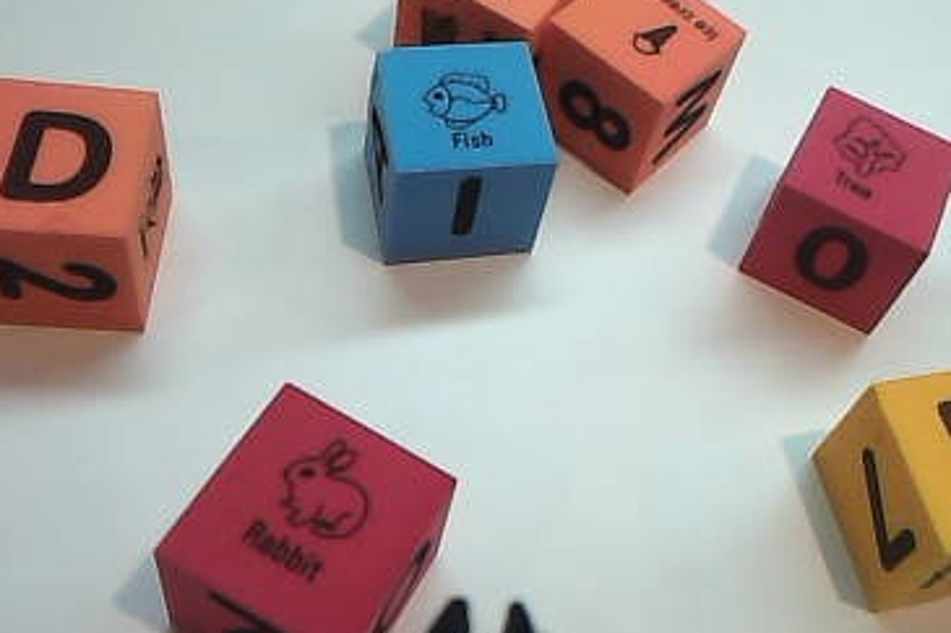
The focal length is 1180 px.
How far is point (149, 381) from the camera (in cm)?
34.3
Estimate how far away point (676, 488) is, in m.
0.36
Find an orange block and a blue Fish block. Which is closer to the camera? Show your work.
Orange block: pixel (45, 217), depth ≈ 31.1 cm
Blue Fish block: pixel (462, 157), depth ≈ 35.1 cm
Compare the depths: 31.1 < 35.1
Closer to the camera: orange block
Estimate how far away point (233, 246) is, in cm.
37.6
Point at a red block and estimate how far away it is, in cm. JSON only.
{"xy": [295, 561], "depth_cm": 27.2}
